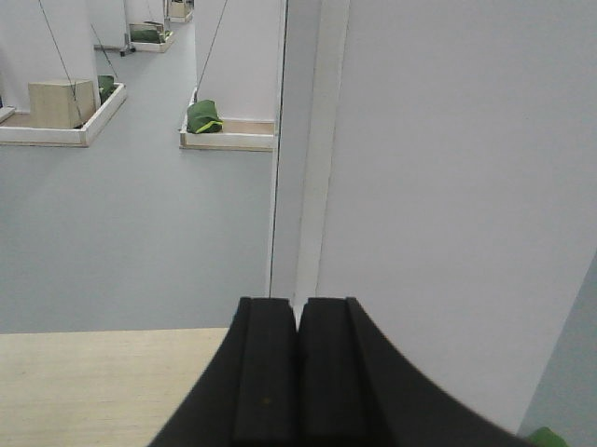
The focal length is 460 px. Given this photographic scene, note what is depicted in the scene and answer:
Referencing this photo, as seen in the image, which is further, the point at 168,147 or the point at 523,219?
the point at 168,147

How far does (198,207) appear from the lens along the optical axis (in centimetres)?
205.4

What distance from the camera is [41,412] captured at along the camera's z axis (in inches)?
42.25

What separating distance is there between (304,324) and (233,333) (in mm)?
16

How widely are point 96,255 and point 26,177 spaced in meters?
0.821

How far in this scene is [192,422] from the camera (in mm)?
72

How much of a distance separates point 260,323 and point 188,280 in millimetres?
1539

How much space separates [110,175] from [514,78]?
210.9cm

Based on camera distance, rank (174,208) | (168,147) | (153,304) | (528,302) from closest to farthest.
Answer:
1. (528,302)
2. (153,304)
3. (174,208)
4. (168,147)

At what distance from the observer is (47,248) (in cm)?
168.7

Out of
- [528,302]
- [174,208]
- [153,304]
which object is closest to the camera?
[528,302]

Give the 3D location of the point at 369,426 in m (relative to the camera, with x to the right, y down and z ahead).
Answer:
(0.012, 0.035, 0.074)

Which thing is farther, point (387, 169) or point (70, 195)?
point (70, 195)

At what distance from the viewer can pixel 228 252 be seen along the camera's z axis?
1.753 m

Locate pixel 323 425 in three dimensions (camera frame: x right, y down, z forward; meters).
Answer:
(0.004, 0.035, 0.074)

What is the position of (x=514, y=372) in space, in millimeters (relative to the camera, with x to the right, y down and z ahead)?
(335, 256, 715)

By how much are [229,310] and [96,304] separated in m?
0.405

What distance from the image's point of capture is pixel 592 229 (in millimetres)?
604

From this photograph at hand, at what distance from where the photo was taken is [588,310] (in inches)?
26.29

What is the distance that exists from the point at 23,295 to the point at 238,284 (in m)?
0.656

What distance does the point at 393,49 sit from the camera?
478 millimetres

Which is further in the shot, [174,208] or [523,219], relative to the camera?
[174,208]

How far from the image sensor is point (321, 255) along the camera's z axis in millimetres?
585
